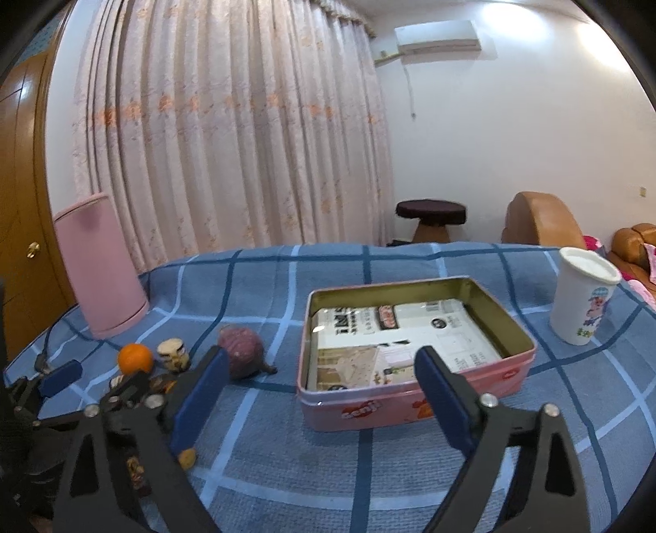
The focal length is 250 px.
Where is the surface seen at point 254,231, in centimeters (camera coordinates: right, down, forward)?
(-35.8, -26.8, 131.7)

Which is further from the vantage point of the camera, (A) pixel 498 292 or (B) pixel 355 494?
(A) pixel 498 292

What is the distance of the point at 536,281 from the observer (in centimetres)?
26.6

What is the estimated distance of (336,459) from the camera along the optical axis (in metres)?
0.146

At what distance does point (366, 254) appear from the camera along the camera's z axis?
351mm

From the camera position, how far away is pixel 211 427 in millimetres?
174

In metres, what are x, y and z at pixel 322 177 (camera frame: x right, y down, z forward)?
(0.015, -0.709, 1.621)

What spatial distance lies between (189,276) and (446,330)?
0.396 metres

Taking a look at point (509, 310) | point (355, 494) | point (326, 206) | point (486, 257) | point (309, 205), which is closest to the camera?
point (355, 494)

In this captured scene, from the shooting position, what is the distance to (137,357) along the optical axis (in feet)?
0.720

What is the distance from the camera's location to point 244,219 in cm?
121.8

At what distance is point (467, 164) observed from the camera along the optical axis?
185.9 centimetres

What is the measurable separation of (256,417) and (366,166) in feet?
7.059

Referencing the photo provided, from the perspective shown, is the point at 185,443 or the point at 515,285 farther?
the point at 515,285

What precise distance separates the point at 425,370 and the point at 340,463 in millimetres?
107

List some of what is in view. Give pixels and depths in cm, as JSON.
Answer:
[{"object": "pink tin", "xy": [414, 403], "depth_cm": 15.6}]

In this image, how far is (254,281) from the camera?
36.6 cm

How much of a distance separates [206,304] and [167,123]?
3.066ft
